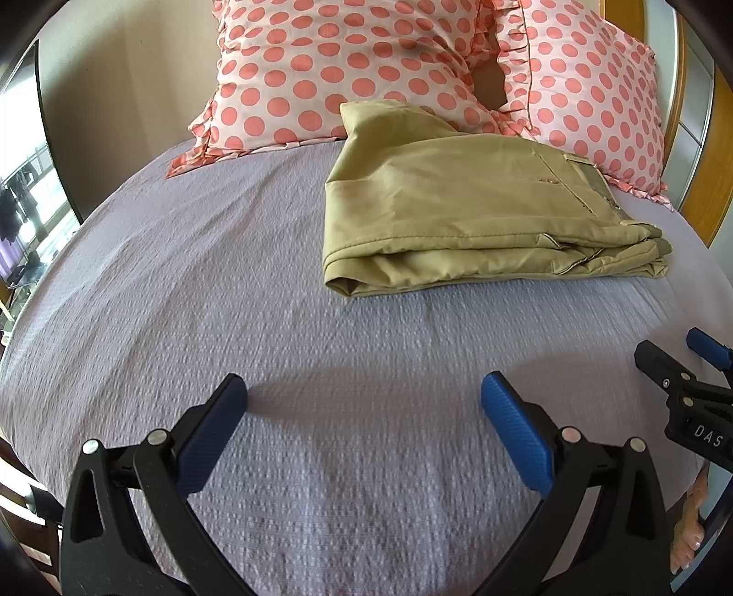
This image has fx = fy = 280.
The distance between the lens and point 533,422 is 6.8 cm.
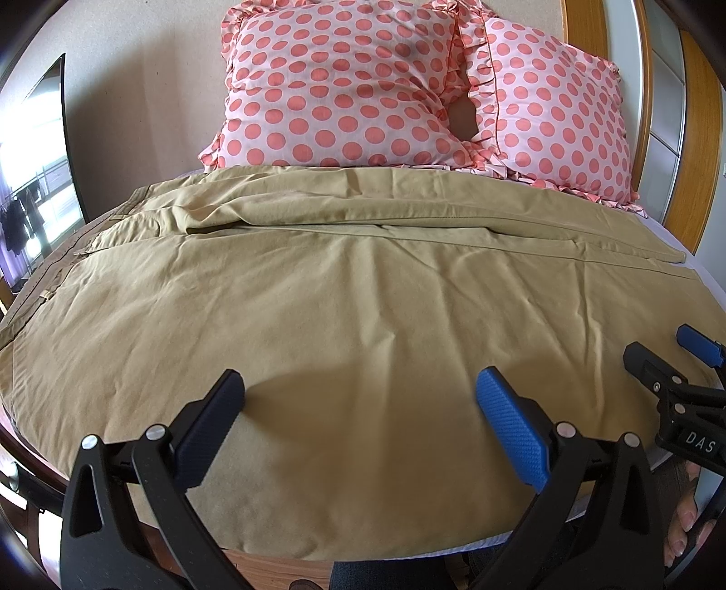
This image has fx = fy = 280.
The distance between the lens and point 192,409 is 7.3 cm.
